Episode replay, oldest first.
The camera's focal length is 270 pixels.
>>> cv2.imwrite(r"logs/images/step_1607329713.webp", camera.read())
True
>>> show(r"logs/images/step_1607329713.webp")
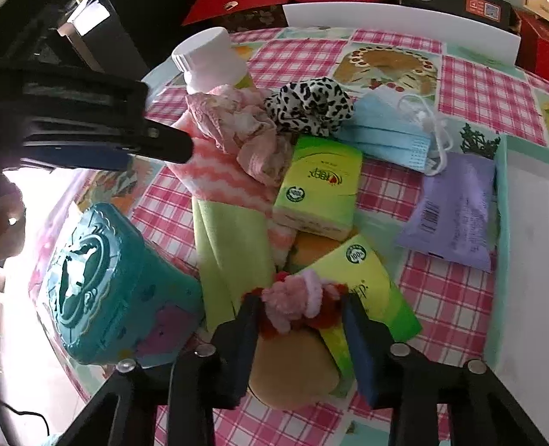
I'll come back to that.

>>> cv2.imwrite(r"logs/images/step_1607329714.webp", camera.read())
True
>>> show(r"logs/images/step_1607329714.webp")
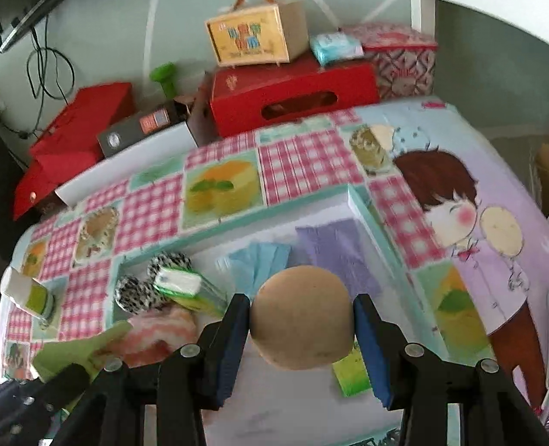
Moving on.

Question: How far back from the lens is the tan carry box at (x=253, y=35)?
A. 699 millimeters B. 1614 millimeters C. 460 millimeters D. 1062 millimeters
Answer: C. 460 millimeters

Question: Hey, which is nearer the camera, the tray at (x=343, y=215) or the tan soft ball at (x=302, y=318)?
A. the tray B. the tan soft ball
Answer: B. the tan soft ball

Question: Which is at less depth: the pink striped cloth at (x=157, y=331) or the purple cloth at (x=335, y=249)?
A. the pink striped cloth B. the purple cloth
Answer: A. the pink striped cloth

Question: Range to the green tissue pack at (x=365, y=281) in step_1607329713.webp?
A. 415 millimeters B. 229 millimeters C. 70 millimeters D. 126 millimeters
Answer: D. 126 millimeters

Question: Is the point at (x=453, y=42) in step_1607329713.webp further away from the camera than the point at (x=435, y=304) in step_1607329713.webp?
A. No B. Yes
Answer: B. Yes

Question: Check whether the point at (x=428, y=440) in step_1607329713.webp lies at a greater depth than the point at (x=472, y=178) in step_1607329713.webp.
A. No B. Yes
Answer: A. No

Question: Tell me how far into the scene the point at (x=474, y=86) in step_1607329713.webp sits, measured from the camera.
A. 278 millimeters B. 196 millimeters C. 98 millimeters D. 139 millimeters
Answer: B. 196 millimeters

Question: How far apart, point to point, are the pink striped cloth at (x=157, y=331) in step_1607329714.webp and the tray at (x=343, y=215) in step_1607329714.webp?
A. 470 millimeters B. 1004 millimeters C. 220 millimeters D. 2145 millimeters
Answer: C. 220 millimeters

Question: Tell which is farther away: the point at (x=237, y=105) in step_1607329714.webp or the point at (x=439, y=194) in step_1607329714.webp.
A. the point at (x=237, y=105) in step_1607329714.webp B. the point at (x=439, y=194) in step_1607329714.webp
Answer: A. the point at (x=237, y=105) in step_1607329714.webp

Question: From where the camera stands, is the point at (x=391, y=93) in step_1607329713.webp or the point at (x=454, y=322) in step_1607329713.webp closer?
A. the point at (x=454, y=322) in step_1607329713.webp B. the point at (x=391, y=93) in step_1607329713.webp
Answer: A. the point at (x=454, y=322) in step_1607329713.webp

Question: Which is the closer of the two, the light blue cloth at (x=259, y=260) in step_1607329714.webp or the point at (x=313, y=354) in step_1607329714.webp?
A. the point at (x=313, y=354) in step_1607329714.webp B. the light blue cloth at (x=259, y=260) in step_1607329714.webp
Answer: A. the point at (x=313, y=354) in step_1607329714.webp

